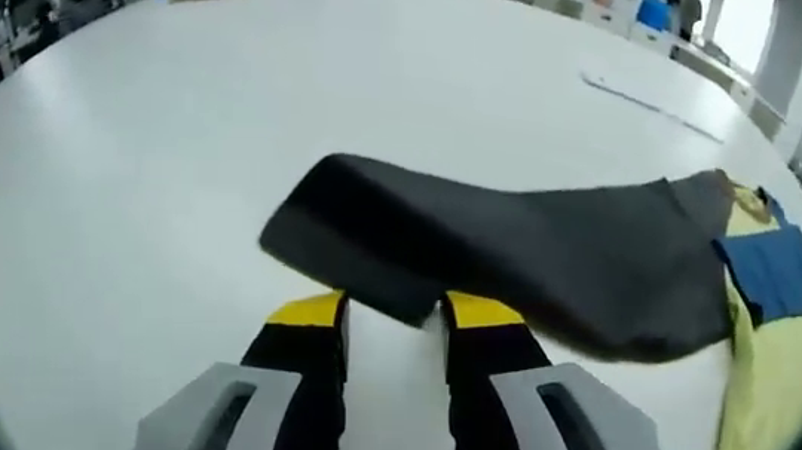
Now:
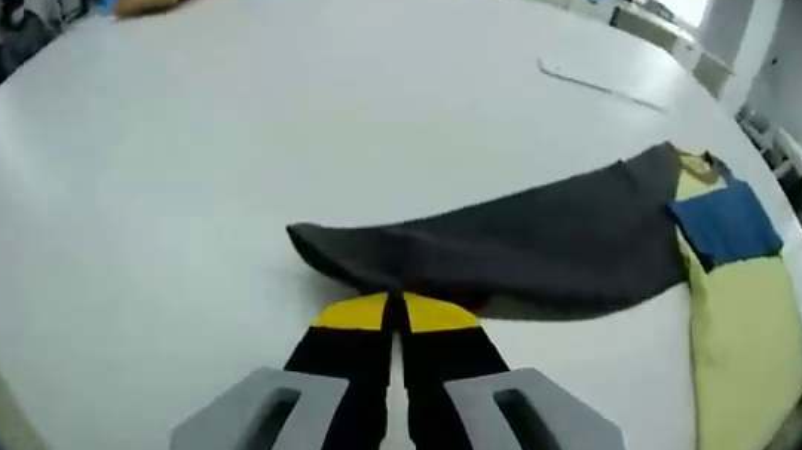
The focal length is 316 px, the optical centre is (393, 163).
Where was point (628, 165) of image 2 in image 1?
[674, 186]
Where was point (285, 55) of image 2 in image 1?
[315, 40]
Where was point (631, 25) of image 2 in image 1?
[690, 63]
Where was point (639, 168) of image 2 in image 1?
[686, 192]
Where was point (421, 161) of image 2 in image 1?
[422, 145]
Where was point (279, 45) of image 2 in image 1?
[313, 32]
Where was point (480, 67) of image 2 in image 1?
[518, 70]
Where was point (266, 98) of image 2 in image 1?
[280, 73]
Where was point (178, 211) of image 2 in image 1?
[155, 160]
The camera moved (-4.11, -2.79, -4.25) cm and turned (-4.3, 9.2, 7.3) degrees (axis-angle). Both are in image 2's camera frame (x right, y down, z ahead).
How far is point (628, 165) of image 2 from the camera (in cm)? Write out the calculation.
Match in image 1: (674, 186)
Lens distortion: too large to triangulate
Estimated depth ≈ 28.3 cm
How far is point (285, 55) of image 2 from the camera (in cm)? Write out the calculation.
Match in image 1: (315, 40)
Lens distortion: too large to triangulate
Estimated depth ≈ 40.9 cm
